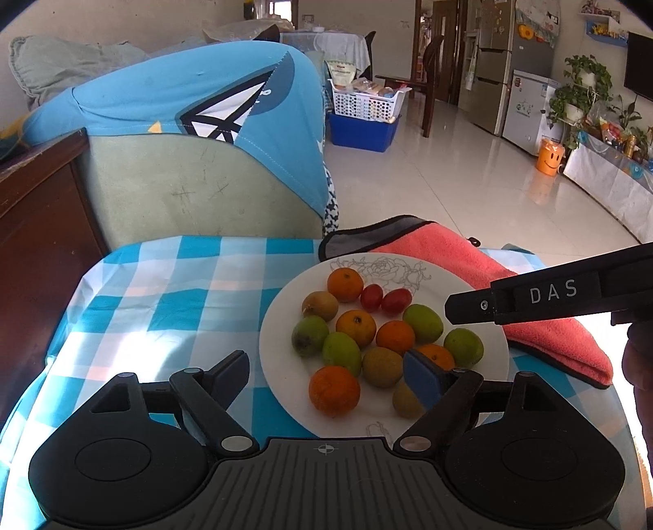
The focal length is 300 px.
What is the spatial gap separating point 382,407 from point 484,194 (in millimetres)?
1406

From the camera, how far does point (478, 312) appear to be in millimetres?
135

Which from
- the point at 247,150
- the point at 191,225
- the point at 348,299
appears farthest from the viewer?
the point at 191,225

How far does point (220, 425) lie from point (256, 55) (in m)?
0.315

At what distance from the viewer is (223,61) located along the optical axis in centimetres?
23.5

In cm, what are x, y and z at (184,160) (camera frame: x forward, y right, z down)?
(29.7, -16.1, -13.6)

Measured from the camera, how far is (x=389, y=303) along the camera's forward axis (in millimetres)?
256

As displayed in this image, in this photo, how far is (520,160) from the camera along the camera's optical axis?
1883mm

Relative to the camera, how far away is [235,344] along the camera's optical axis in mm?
247

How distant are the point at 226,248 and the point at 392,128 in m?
1.553

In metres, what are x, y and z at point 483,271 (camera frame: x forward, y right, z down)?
(0.284, 0.160, -0.011)

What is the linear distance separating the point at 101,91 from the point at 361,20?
461.1 cm

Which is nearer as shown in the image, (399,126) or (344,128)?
(344,128)

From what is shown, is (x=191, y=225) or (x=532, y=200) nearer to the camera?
(x=191, y=225)

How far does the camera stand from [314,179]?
334mm

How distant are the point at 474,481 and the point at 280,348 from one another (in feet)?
0.639

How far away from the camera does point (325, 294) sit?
250 mm

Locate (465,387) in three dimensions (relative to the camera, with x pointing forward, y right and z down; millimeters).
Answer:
(85, 44, 33)

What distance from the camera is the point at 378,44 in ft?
10.979

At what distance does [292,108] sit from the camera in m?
0.275

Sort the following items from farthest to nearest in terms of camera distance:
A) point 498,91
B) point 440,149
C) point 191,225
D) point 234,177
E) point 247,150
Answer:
1. point 498,91
2. point 440,149
3. point 191,225
4. point 234,177
5. point 247,150

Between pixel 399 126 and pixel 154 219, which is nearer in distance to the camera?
pixel 154 219

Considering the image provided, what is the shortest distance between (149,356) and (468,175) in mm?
1661
